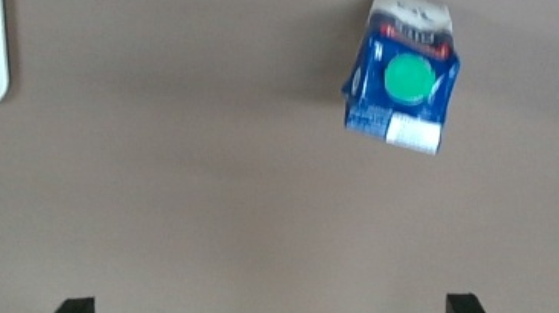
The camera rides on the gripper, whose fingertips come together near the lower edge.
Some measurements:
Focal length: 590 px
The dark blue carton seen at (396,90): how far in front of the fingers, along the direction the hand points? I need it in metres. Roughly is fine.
around 0.27 metres
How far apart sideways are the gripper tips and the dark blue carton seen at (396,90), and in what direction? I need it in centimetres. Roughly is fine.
7 centimetres right
